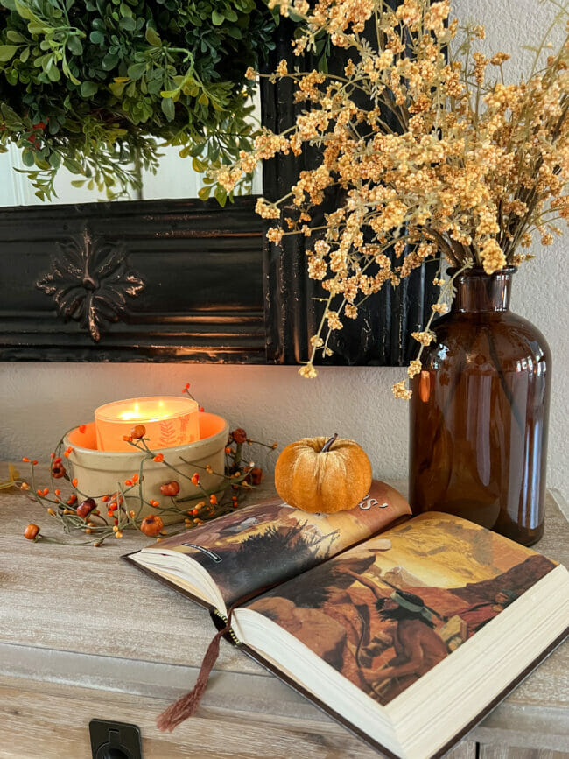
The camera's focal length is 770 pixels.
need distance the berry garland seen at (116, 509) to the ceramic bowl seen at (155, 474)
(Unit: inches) 1.9 inches
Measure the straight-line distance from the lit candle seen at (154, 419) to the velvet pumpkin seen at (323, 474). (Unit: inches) 7.8 inches
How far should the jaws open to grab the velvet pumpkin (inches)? 3.2 inches
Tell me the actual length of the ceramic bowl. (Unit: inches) 5.7 inches
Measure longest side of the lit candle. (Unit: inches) 4.0 inches
